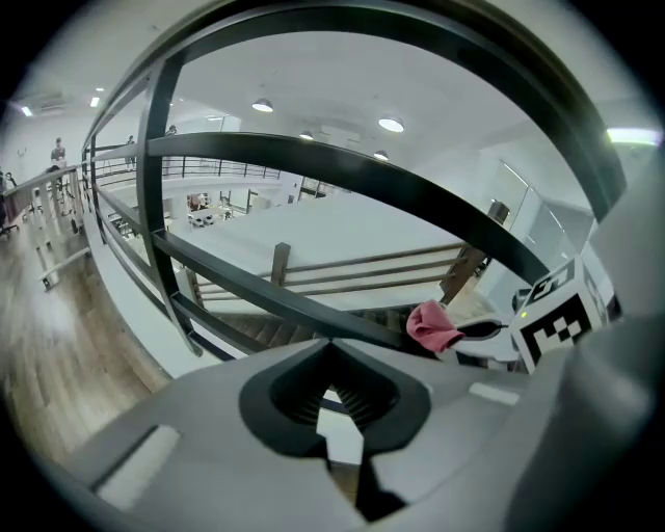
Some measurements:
the spot at [414, 261] distance to camera:
1.40 metres.
the spot at [390, 243] distance to camera:
1.40 metres.
the spot at [361, 302] distance to camera:
1.70 metres.
the cloth near [430, 324] distance to camera:
0.16 metres.
